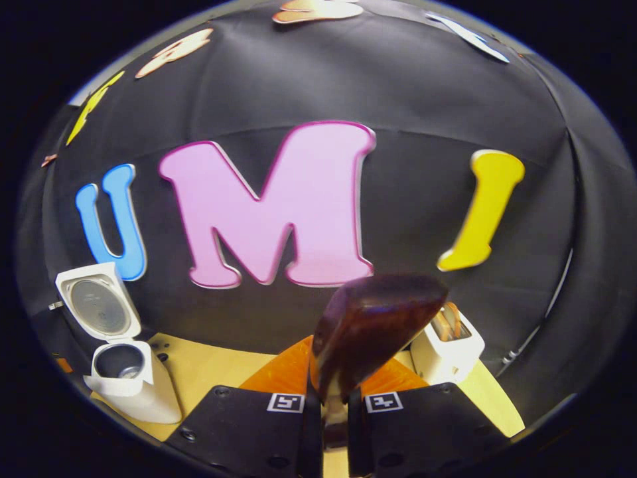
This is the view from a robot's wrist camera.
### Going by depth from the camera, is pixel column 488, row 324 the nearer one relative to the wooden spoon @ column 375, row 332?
no

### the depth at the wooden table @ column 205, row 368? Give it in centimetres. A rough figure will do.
47 cm

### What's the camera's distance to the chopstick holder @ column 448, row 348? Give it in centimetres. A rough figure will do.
33 cm

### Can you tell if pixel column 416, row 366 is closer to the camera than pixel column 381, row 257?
no

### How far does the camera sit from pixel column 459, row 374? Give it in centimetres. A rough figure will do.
29 cm

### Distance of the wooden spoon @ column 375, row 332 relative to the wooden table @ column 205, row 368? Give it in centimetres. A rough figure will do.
69 cm

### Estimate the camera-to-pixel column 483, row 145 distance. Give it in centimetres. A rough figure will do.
28 cm

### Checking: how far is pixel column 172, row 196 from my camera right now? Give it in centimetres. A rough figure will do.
30 cm

